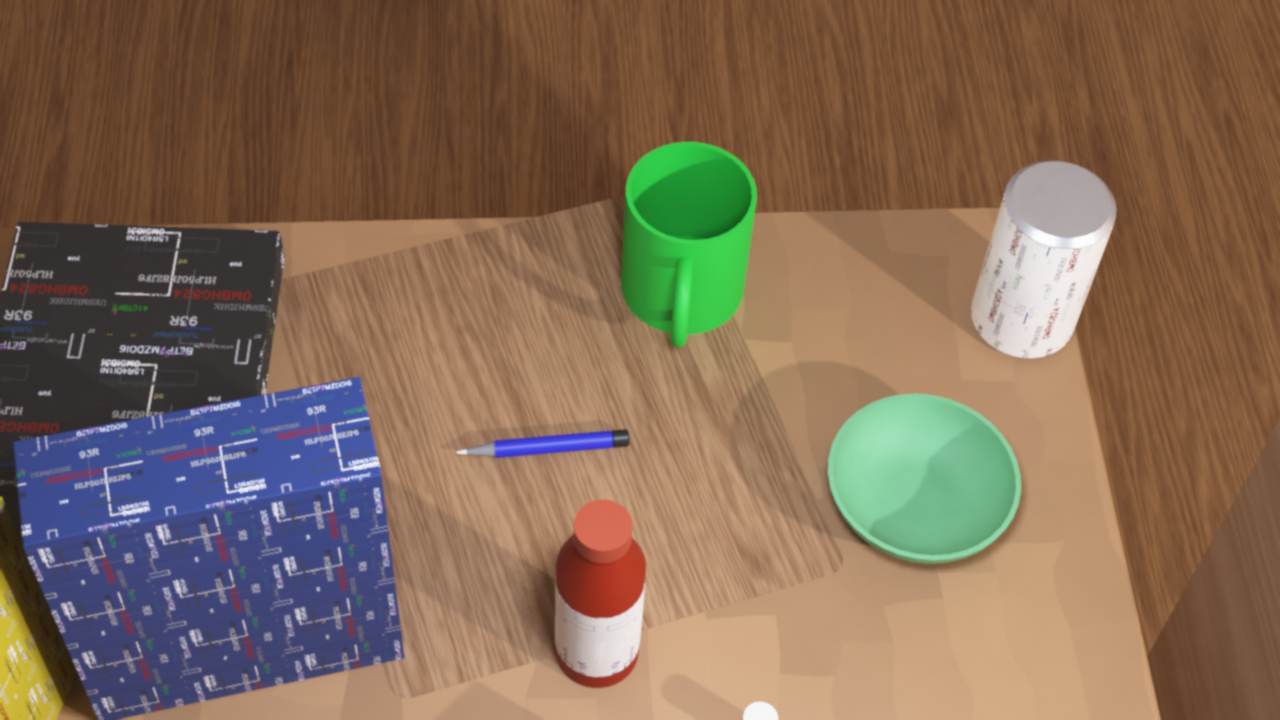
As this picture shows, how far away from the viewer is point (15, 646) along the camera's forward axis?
102.9cm

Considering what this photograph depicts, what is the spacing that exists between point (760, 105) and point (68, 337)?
1532 mm

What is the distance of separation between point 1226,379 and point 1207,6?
2.034 feet

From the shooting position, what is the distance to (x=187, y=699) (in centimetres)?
111.4

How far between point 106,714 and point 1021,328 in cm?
58.5

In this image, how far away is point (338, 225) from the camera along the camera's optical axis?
4.305ft

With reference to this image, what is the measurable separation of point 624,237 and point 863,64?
4.922ft

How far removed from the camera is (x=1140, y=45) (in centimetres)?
272.1

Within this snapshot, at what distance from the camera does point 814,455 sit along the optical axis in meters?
1.23

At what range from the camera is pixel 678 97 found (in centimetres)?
263.5

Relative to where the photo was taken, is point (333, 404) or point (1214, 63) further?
point (1214, 63)

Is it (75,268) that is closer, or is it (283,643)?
(283,643)

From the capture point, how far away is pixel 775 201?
254.4 centimetres

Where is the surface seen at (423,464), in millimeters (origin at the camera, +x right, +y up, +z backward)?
(-130, -63, -1213)

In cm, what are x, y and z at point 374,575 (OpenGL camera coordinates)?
(-13.8, -11.2, -105.3)

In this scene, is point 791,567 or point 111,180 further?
point 111,180

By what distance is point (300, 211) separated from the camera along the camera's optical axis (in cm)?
250.5
